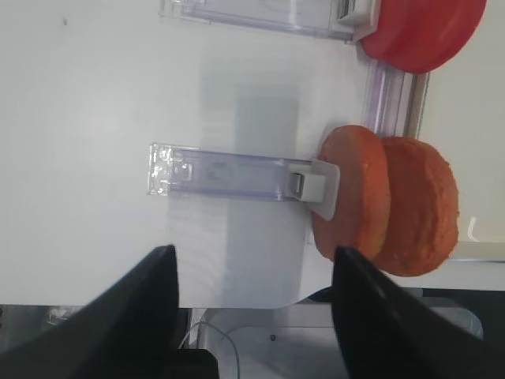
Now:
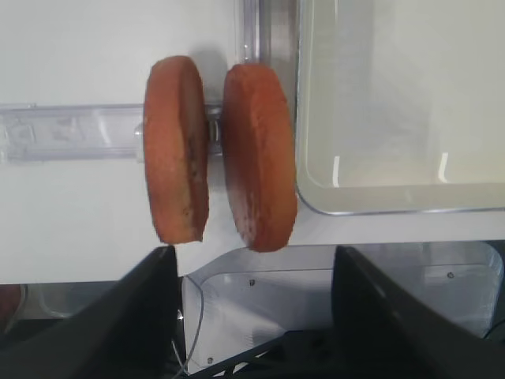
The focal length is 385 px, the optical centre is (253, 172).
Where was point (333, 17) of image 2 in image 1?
[431, 110]
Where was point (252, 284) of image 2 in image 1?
[273, 339]
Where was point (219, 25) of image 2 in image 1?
[352, 105]
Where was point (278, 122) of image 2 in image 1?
[447, 177]
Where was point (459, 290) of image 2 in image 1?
hidden
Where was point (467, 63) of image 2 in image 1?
out of view
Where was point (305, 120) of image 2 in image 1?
hidden
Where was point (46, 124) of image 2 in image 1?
[205, 165]
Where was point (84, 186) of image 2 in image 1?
[221, 220]
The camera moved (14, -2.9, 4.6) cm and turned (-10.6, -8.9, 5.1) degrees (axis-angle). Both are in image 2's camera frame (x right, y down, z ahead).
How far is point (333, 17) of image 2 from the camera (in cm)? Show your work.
Same point in image 1: (431, 110)
Lens distortion: small
Without the rotation = (431, 110) rotated by (10.6, 8.9, -5.1) degrees = (512, 3)
Parallax in x = 512 − 333 = 179 px
Pixels from centre = 512 − 253 = 259 px
Depth = (focal length × move right − pixels from centre × move ahead) / parallax = (385 × 14 − 259 × 4.6) / 179 = (5390 − 1191.4) / 179 = 4198.6 / 179 = 23.5 cm
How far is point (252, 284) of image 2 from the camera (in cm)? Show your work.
Same point in image 1: (273, 339)
Lens distortion: small
Without the rotation = (273, 339) rotated by (10.6, 8.9, -5.1) degrees = (342, 258)
Parallax in x = 342 − 252 = 90 px
Pixels from centre = 342 − 253 = 89 px
Depth = (focal length × move right − pixels from centre × move ahead) / parallax = (385 × 14 − 89 × 4.6) / 90 = (5390 − 409.4) / 90 = 4980.6 / 90 = 55.3 cm
